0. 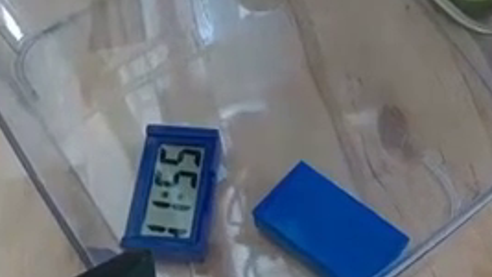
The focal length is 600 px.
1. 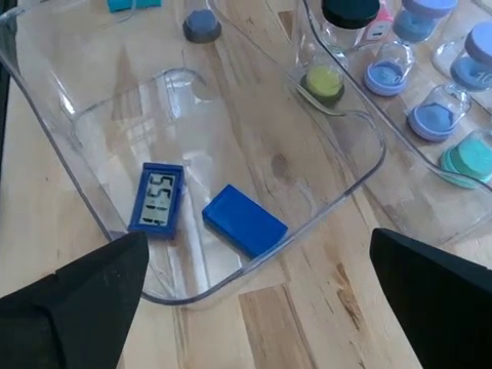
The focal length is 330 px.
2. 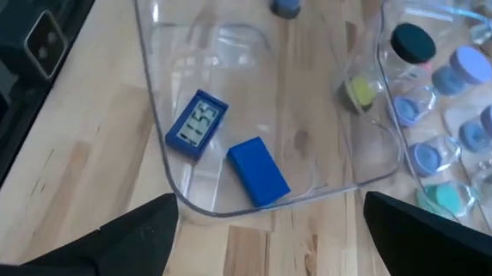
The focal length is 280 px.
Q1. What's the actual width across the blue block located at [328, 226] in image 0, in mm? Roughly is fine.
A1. 36

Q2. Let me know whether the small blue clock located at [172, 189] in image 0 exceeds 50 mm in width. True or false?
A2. False.

